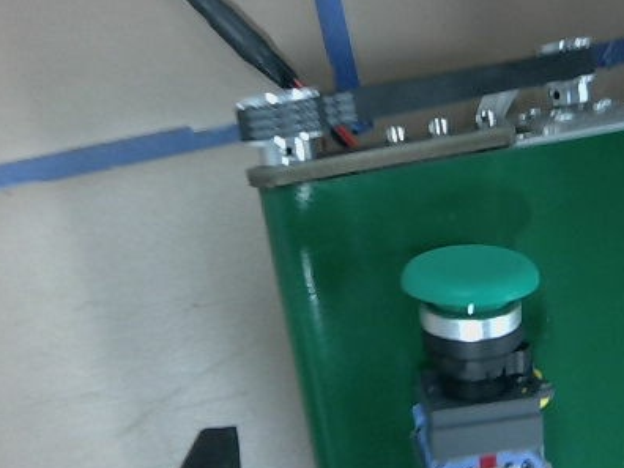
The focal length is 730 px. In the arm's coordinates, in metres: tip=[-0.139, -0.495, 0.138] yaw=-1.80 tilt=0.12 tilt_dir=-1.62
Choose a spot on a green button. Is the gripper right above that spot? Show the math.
Green button: at (470, 281)
Going straight down, the gripper lands at: (419, 350)
Gap right in the picture ≈ 0.014 m
Gap up in the picture ≈ 0.024 m
Picture right, in the arm's axes = (cos(yaw), sin(yaw)) = (cos(-1.80), sin(-1.80)) = (-0.227, -0.974)
Picture up, in the arm's axes = (-sin(yaw), cos(yaw)) = (0.974, -0.227)
Move = gap right × picture right + gap up × picture up = 0.014 × (-0.227, -0.974) + 0.024 × (0.974, -0.227) = (0.020, -0.019) m
New position = tip + move = (-0.139, -0.495) + (0.020, -0.019) = (-0.119, -0.514) m
Length of the move = √(0.020² + (-0.019)²) = 0.028 m
Lined up (within 0.02 m)? 0.028 ≥ 0.02, so no
